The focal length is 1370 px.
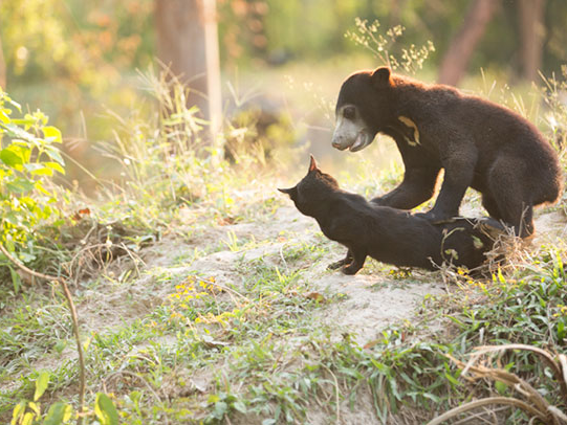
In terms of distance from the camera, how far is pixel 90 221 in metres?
11.1

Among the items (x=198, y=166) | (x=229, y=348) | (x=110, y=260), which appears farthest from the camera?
(x=198, y=166)

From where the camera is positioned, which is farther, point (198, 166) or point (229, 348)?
point (198, 166)

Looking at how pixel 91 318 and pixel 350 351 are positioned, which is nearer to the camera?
pixel 350 351

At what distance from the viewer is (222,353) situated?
7.07m

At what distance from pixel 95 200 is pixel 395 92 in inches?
217

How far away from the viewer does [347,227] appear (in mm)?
8015

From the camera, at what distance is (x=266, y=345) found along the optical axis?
6879 millimetres

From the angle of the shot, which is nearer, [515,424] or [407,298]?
[515,424]

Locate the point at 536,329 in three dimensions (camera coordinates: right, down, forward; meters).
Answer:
(1.25, 0.58, 6.73)

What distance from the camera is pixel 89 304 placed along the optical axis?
9.31 meters

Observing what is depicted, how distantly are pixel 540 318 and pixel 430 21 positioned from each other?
1664 inches

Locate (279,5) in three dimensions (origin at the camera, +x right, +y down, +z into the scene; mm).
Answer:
(-166, -8196, 54063)

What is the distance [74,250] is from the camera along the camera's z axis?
10.7 m

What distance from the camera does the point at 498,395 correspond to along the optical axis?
20.9 ft

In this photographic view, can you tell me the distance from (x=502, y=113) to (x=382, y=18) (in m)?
43.8

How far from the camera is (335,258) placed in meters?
9.41

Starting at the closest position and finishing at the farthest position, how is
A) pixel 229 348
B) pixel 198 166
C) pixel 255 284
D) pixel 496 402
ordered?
1. pixel 496 402
2. pixel 229 348
3. pixel 255 284
4. pixel 198 166

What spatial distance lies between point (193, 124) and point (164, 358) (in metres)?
5.26

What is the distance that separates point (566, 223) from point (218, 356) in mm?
3645

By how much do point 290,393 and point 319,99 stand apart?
673cm

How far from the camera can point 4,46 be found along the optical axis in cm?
3100

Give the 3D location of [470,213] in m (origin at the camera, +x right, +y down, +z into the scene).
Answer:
(1.45, 0.00, 10.64)
